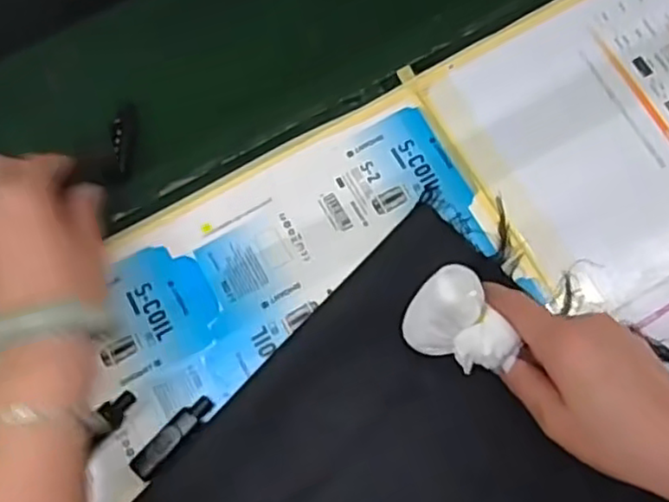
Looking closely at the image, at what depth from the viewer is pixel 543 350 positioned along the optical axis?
353mm

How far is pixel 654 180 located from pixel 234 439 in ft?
1.020

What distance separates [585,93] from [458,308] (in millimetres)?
194

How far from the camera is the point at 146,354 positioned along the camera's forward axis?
1.359 ft

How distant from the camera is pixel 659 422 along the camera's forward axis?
324 millimetres

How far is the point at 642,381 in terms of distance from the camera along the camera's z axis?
0.332 meters

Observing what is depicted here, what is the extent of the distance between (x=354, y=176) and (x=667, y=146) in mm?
207

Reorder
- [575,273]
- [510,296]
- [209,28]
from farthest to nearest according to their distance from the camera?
[209,28] > [575,273] > [510,296]

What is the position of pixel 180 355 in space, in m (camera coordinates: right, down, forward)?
(-0.094, 0.063, 0.415)

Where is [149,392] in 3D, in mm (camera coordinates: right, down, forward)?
(-111, 85, 409)

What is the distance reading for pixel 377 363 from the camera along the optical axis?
399 millimetres

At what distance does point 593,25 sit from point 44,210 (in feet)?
1.212

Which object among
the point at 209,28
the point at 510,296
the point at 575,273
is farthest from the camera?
the point at 209,28

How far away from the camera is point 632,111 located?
17.72 inches

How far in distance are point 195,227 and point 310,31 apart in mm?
229

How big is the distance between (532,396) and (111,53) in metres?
0.428

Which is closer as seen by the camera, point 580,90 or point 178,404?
point 178,404

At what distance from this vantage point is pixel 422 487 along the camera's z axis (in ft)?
1.226

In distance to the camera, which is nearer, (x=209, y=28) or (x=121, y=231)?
(x=121, y=231)

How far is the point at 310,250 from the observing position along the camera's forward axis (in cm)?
43.1

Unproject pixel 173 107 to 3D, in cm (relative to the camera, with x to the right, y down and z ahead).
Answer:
(-13.9, -12.3, 58.8)

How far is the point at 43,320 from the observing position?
32.6 centimetres

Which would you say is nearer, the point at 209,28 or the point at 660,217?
the point at 660,217
